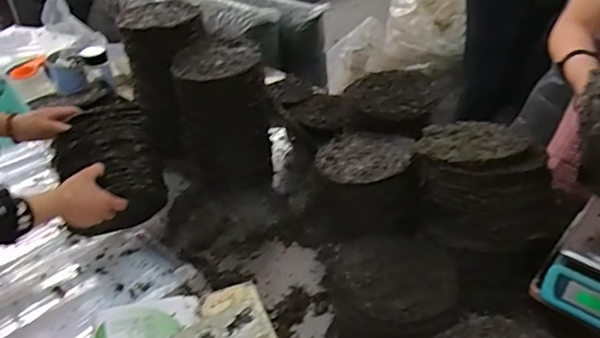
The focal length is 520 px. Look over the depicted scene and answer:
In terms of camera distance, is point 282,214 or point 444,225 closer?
point 444,225

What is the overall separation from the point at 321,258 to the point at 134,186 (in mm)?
399

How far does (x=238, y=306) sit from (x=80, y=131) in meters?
0.461

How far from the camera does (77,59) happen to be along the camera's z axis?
1.708 m

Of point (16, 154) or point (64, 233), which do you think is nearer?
point (64, 233)

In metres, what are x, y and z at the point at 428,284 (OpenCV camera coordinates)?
(0.208, 0.189, 0.860)

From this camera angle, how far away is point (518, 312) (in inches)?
35.22

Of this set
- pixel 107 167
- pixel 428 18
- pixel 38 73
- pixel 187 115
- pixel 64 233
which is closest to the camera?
pixel 107 167

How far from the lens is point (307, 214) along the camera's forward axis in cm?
116.7

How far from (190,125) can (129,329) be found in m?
0.524

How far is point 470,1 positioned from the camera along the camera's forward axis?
2.149m

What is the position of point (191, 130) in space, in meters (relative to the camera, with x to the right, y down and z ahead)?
(-0.265, -0.094, 1.244)

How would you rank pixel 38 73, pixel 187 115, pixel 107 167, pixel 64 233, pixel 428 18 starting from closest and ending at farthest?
pixel 107 167 → pixel 64 233 → pixel 187 115 → pixel 38 73 → pixel 428 18

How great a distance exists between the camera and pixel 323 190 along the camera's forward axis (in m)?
1.153

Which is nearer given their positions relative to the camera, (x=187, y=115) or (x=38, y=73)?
(x=187, y=115)

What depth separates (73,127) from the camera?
99.8cm

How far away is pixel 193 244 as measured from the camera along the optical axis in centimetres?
113.1

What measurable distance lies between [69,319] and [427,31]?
7.299 ft

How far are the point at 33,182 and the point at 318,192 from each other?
725mm

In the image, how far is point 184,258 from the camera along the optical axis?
1.051 metres

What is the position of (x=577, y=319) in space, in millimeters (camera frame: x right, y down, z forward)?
(450, 245, 875)

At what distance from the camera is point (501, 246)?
2.902ft

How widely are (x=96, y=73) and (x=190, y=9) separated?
473 millimetres
